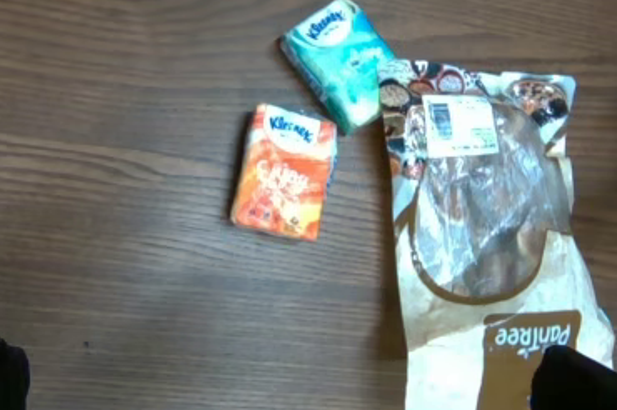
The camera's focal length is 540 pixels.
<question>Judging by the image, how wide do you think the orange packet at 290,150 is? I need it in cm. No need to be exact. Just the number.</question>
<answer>5</answer>
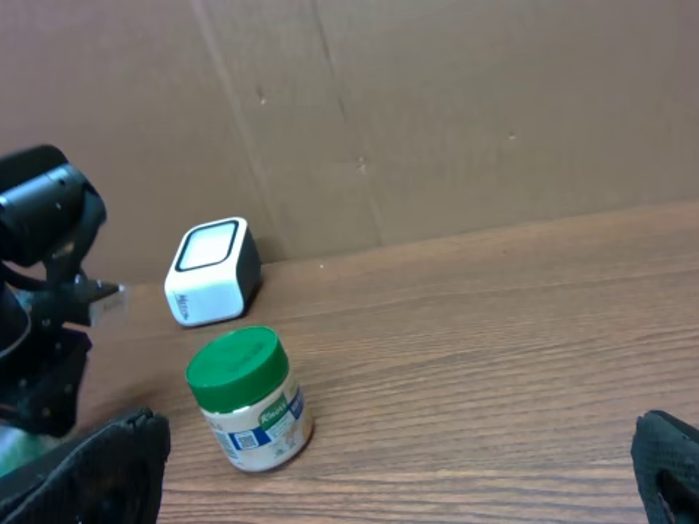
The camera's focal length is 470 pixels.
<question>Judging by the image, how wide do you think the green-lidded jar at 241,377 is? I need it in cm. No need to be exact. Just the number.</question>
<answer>6</answer>
